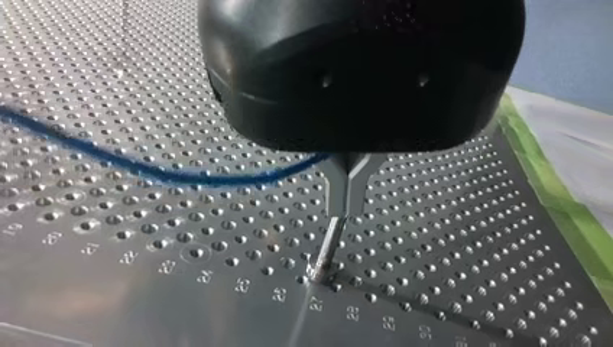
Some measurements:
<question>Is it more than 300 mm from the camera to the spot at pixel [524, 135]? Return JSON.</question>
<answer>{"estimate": true}</answer>
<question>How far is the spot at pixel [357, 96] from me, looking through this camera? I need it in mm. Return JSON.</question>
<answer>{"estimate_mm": 82}</answer>
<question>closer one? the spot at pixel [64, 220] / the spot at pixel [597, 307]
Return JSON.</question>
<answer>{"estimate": "spot at pixel [64, 220]"}</answer>
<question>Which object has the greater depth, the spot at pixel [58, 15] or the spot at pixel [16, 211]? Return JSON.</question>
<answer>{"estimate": "spot at pixel [58, 15]"}</answer>
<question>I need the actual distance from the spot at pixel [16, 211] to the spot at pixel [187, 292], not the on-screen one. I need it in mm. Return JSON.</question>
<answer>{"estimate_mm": 105}</answer>
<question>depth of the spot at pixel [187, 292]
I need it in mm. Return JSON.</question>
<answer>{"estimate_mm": 217}</answer>
